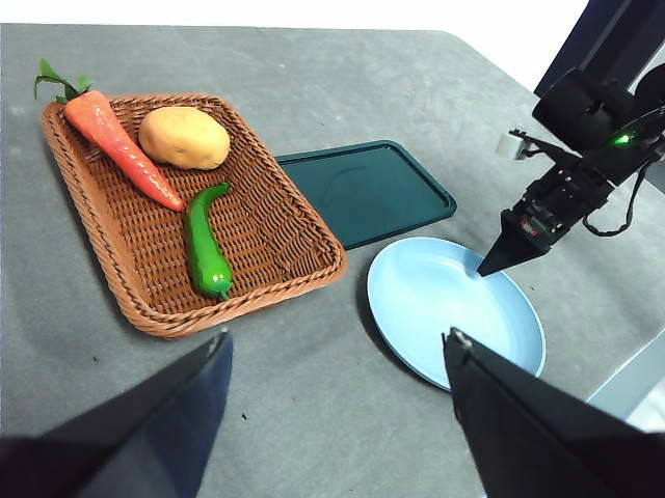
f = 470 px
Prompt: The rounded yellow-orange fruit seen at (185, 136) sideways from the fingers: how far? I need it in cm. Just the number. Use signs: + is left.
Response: 15.8

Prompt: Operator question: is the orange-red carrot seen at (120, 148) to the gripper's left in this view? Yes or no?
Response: Yes

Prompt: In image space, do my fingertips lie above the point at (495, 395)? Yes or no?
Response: Yes

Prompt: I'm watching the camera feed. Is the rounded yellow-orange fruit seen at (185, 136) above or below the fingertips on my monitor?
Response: Above

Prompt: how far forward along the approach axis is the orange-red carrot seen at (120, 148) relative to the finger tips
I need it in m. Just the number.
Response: 0.342

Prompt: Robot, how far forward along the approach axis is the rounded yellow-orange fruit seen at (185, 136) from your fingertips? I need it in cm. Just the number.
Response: 38.0

